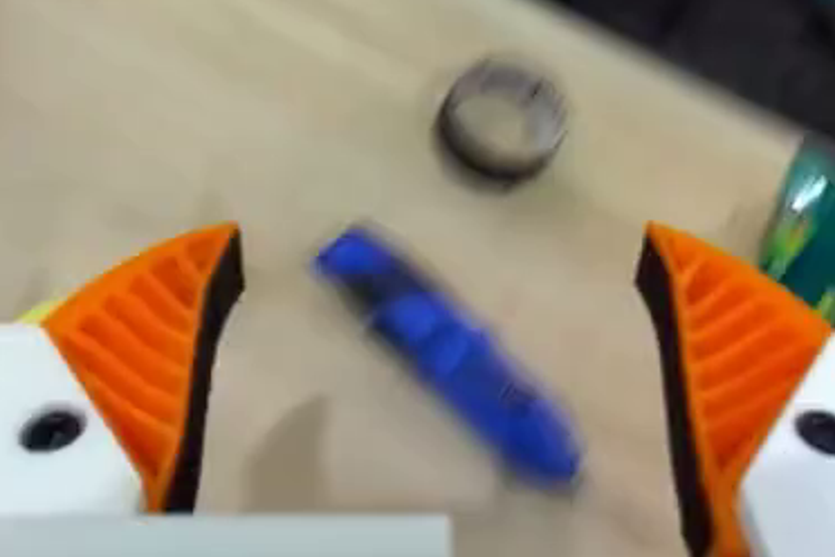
What's your best estimate of how long the screwdriver is in cm? It's about 20.7 cm long.
how wide would u say the screwdriver is
Answer in cm. Around 5.3 cm across.
